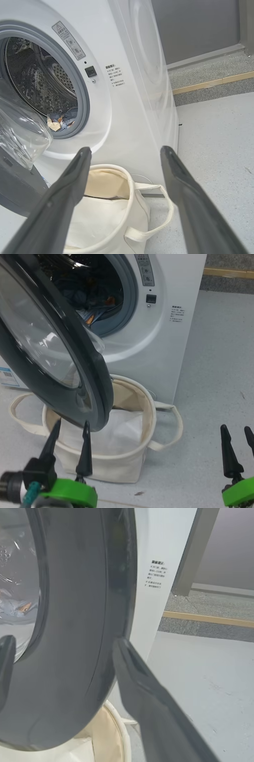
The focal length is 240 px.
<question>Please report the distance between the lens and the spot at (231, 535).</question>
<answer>1.42 m.</answer>
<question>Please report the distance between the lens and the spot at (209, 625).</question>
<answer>1.33 m.</answer>
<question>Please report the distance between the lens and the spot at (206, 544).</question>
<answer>1.40 m.</answer>
